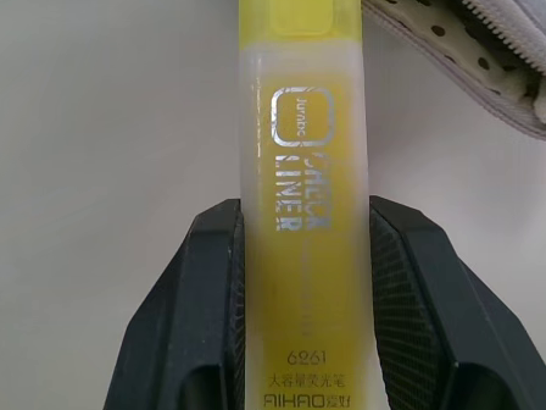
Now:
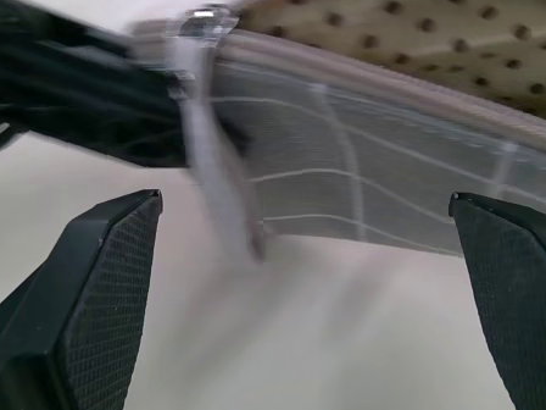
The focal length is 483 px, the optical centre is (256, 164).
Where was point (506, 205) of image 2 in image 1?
on the gripper
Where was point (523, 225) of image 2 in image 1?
on the gripper
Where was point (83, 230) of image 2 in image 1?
on the gripper
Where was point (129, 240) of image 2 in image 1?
on the gripper
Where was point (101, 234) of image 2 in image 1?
on the gripper
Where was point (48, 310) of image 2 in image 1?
on the gripper
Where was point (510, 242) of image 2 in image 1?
on the gripper
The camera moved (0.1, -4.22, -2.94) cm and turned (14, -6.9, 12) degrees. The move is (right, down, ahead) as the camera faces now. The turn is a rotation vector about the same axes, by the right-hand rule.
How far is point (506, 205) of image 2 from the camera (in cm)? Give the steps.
Same point in image 1: it moves with the camera, so can't triangulate
Depth by eye: about 8.8 cm
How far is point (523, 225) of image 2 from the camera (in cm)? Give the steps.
Same point in image 1: it moves with the camera, so can't triangulate
Depth by eye: about 7.7 cm
